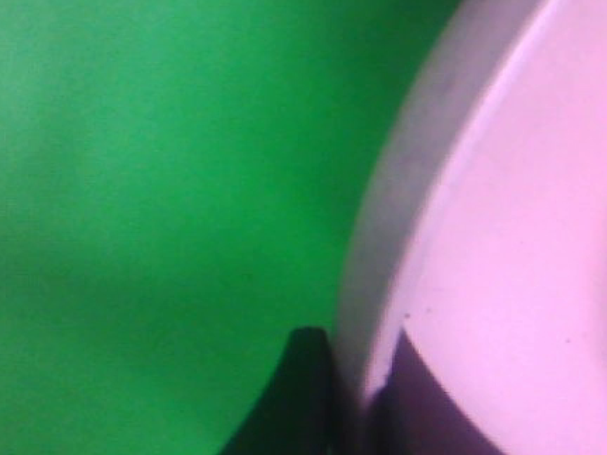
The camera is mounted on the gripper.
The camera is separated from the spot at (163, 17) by 19.0 cm.
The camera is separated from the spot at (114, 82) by 19.1 cm.
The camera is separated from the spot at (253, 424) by 8.8 cm.
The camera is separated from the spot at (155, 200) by 21.0 cm.
